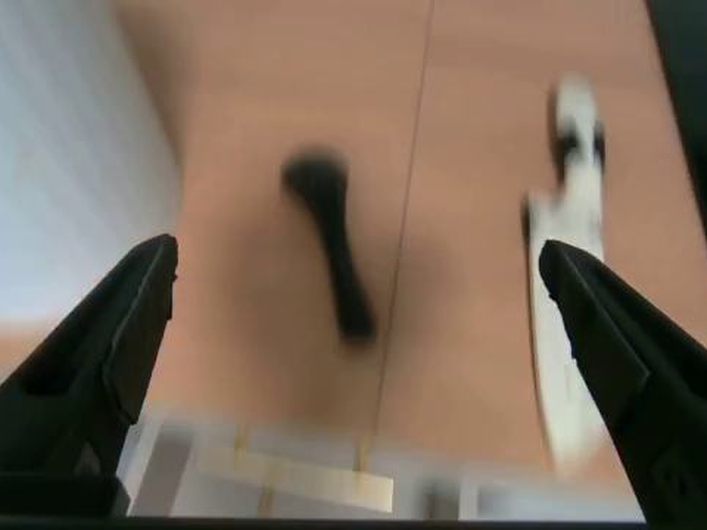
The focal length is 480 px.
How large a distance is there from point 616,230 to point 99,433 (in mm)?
365

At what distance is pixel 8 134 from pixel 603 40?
1.721ft

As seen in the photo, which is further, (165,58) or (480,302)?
(165,58)

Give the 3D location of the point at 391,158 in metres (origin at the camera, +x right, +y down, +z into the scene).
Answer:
(0.029, -0.084, 0.381)

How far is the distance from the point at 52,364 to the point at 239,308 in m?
0.227

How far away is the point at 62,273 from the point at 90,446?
232 mm

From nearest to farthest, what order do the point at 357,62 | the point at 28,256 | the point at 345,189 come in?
the point at 28,256 → the point at 345,189 → the point at 357,62

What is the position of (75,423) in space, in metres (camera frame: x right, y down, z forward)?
(-0.041, 0.023, 0.068)

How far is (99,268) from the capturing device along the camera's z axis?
0.914ft

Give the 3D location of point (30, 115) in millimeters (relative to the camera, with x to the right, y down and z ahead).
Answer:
(-133, -61, 188)

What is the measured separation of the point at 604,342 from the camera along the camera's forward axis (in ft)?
0.312

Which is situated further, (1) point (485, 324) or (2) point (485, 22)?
(2) point (485, 22)

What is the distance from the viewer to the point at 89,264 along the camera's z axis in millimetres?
271

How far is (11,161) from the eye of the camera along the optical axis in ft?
0.640

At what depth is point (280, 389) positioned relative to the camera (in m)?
0.277

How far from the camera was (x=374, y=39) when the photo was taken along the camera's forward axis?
0.468 meters

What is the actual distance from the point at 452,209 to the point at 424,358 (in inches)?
4.72

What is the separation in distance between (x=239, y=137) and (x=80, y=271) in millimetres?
165

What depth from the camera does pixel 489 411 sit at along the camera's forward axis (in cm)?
27.9

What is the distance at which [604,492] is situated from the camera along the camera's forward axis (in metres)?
0.267

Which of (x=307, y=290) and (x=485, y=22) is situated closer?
(x=307, y=290)

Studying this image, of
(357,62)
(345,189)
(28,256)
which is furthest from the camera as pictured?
(357,62)

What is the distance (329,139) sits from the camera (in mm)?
388
